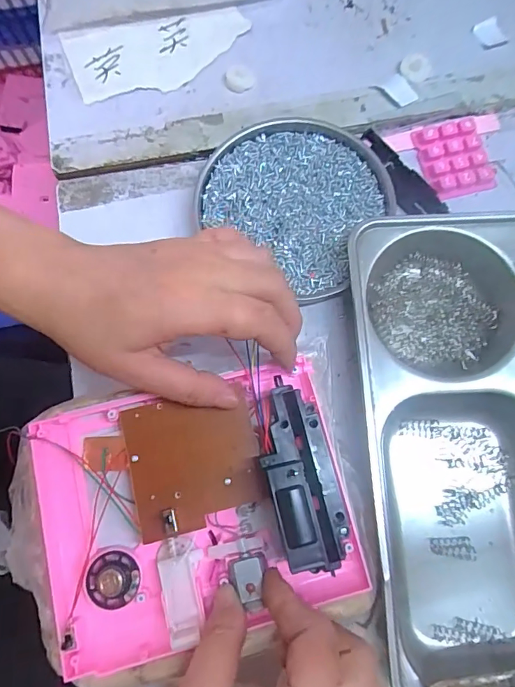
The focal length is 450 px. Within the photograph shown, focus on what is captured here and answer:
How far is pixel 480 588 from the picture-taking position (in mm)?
276

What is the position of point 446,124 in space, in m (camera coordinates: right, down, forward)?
(0.145, -0.167, 0.347)

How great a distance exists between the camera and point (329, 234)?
322 millimetres

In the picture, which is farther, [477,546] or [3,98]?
[3,98]

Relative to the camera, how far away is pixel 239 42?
0.365 m

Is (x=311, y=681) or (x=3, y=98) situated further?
(x=3, y=98)

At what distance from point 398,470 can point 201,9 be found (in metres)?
0.389

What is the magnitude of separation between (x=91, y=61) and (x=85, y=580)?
0.372 metres

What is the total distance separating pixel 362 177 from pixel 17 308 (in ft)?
0.797

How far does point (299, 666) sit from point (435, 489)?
0.476 ft

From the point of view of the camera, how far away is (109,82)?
1.183 ft

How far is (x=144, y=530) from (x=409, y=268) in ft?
0.778

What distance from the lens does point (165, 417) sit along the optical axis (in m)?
0.263

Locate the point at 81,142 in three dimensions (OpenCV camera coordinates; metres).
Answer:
(-0.134, -0.153, 0.346)

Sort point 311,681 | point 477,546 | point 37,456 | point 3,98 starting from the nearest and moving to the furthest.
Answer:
point 311,681 < point 37,456 < point 477,546 < point 3,98

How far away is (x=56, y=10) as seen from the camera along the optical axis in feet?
1.189

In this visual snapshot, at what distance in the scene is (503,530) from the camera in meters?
0.284

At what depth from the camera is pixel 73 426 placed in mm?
265

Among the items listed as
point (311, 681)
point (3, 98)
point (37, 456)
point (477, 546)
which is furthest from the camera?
point (3, 98)

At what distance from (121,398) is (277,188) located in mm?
186

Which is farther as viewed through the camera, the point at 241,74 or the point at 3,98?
the point at 3,98

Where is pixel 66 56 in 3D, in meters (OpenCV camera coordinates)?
(-0.154, -0.231, 0.366)

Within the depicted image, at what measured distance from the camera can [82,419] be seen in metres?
0.266
